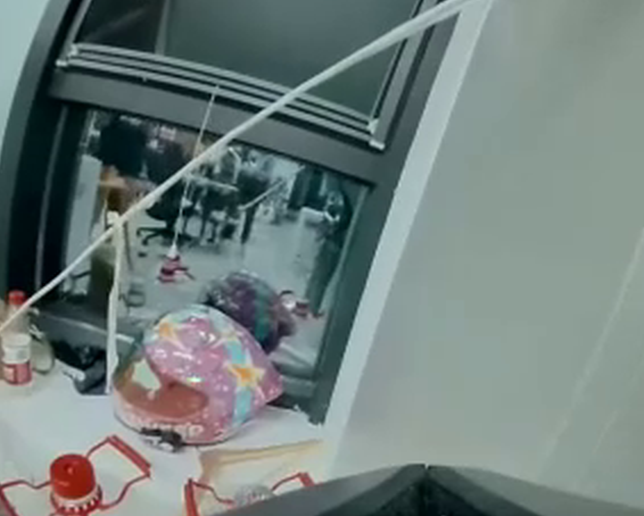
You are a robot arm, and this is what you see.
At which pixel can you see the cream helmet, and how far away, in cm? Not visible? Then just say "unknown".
unknown
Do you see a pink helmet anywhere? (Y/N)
Y
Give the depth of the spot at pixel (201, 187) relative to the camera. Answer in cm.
104.7 cm
